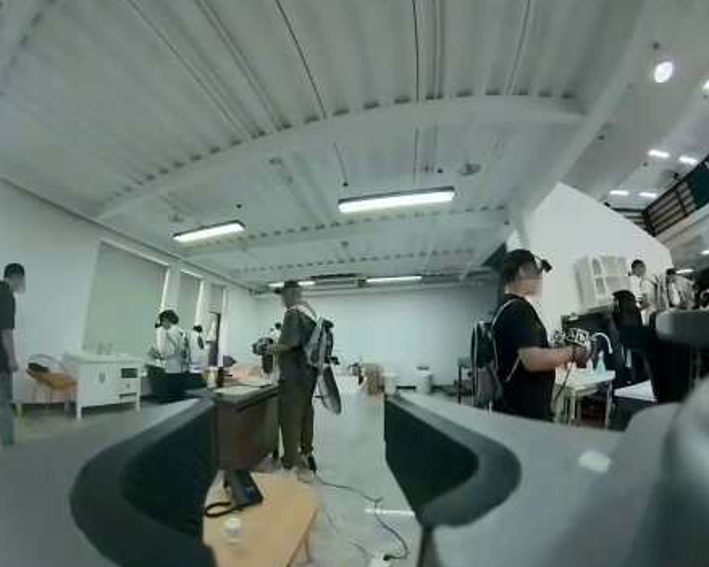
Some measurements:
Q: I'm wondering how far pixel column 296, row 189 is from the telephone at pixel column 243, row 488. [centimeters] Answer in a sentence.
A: Measured in 3D, the distance from the telephone at pixel column 243, row 488 to pixel column 296, row 189 is 270 centimetres.
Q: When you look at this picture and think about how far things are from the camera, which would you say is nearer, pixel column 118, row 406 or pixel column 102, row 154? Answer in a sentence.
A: When pixel column 118, row 406 and pixel column 102, row 154 are compared by distance to the camera, the closer is pixel column 102, row 154.
